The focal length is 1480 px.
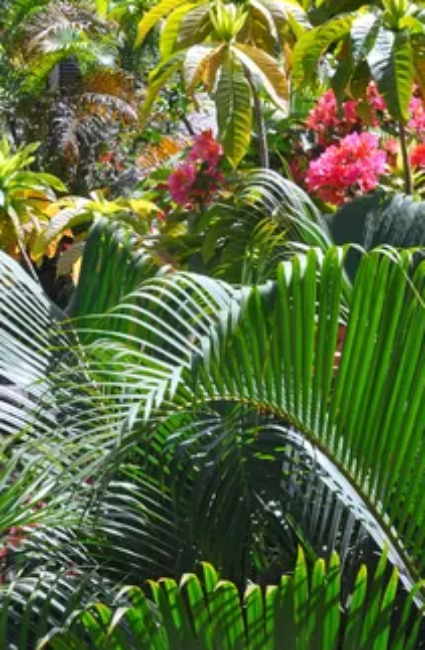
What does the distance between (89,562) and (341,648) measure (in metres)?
0.66

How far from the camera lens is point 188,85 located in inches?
182

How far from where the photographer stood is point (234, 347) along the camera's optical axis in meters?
2.47

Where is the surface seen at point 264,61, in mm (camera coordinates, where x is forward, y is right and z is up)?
(4802, 170, 860)

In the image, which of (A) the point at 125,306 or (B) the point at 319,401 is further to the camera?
(A) the point at 125,306

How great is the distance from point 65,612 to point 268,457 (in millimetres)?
473

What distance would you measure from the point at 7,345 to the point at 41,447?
61 cm

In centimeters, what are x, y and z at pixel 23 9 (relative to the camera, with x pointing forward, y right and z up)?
(837, -107, 179)

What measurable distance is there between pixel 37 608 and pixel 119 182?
5.42 m

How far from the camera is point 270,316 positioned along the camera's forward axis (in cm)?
250

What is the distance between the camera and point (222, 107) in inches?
183

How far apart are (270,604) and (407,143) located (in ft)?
9.29

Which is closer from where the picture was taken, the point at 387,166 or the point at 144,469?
the point at 144,469

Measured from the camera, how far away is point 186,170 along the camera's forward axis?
466 centimetres

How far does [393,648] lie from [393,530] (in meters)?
0.22

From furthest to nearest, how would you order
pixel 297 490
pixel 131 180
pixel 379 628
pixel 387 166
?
pixel 131 180 > pixel 387 166 > pixel 297 490 > pixel 379 628

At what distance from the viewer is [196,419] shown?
9.43ft

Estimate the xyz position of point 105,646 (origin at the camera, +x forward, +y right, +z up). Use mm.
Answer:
(2102, -148, -448)

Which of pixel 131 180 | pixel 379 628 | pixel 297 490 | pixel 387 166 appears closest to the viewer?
pixel 379 628

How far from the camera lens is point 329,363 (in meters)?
2.44

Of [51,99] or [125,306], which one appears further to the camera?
[51,99]

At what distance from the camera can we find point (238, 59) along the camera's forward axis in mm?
4766

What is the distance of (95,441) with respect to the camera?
2836 millimetres
